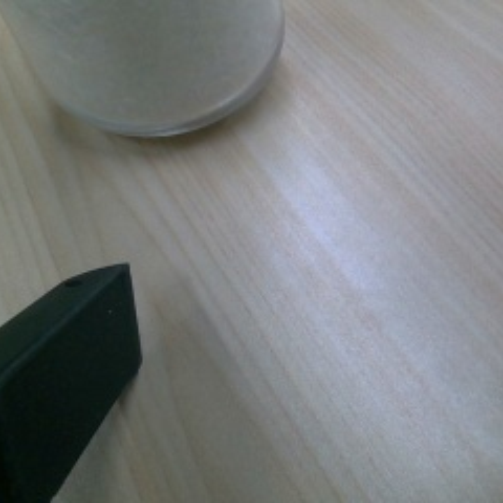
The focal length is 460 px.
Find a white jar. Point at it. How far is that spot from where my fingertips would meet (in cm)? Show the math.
Where the fingertips would meet: pixel (349, 277), depth ≈ 11.2 cm
White jar: pixel (147, 63), depth ≈ 14.3 cm
Ahead = object depth − fingertip depth = 14.3 − 11.2 = 3.1 cm
Right of the fingertips ≈ -6.1 cm
Down from the fingertips ≈ -6.6 cm
Straight-line distance = √(ahead² + right² + down²) = √(3.1² + (-6.1)² + (-6.6)²) = 9.5 cm
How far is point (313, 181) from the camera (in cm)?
16.9
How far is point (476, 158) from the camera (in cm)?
17.6
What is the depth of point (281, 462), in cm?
12.5
